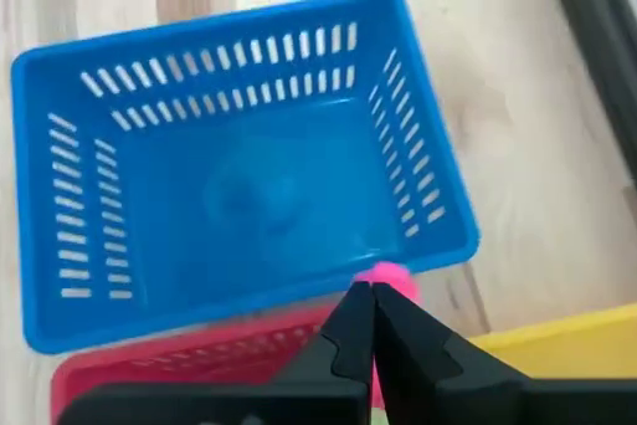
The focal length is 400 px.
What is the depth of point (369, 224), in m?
0.19
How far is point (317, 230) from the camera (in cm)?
19.2
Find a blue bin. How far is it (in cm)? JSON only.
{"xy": [237, 168], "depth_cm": 19.8}
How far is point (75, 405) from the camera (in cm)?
3.6
